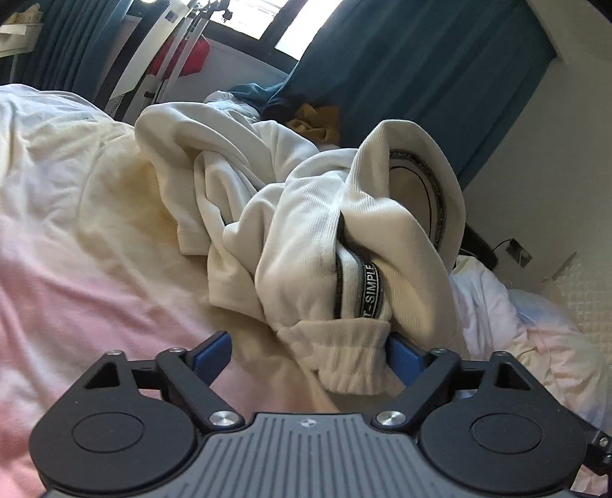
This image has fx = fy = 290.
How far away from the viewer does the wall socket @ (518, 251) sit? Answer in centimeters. About 134.2 centimeters.
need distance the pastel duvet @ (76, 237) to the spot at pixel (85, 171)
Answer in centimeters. About 10.4 centimeters.
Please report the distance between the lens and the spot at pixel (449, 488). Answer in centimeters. About 3.8 centimeters.
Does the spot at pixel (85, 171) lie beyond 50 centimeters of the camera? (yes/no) No.
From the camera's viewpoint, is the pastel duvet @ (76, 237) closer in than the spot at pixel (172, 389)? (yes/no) No.
